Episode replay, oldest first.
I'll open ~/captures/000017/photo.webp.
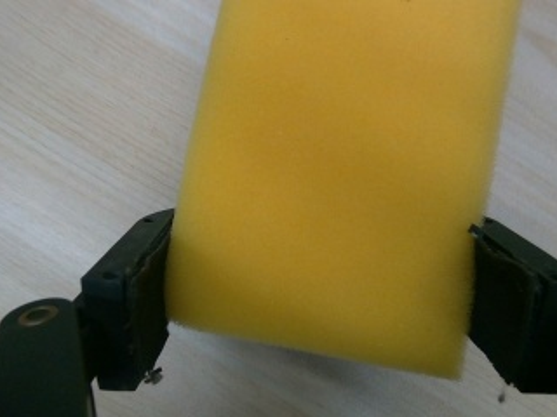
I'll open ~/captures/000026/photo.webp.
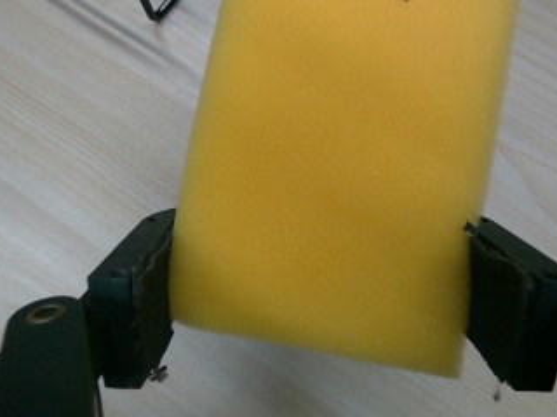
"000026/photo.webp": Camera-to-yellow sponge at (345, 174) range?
About 86 millimetres

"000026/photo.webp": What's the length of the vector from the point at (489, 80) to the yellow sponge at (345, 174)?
About 42 millimetres

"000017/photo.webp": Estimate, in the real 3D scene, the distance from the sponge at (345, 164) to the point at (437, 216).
About 24 millimetres

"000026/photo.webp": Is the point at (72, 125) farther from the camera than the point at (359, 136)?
Yes

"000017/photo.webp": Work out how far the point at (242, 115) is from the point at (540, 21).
About 119 millimetres

